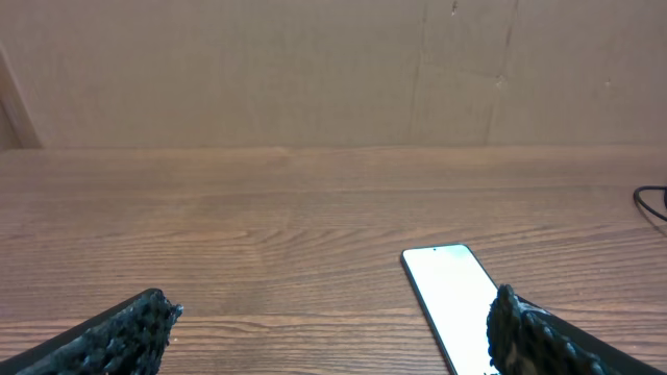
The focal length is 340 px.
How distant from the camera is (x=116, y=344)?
74mm

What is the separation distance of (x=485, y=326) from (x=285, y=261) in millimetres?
198

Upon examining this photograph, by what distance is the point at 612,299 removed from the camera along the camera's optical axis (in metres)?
0.31

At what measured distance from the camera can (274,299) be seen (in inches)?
12.38

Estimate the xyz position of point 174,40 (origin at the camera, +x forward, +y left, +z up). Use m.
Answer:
(0.537, 0.254, 0.237)

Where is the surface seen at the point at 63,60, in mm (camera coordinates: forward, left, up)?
(546, 441, 208)

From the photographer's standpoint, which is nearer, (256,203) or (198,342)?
(198,342)

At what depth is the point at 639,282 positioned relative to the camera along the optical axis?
0.33m

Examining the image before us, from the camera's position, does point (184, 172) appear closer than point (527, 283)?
No

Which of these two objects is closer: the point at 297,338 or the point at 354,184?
the point at 297,338

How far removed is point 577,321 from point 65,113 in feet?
2.57

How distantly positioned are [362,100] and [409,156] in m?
0.13

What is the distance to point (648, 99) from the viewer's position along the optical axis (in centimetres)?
61.0

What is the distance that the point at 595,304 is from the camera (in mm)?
309

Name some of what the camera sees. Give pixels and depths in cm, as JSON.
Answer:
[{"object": "brown cardboard wall", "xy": [314, 73], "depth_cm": 56.9}]

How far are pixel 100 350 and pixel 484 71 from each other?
637 millimetres

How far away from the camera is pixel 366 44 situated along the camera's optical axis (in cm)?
55.0

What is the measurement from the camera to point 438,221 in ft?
1.38
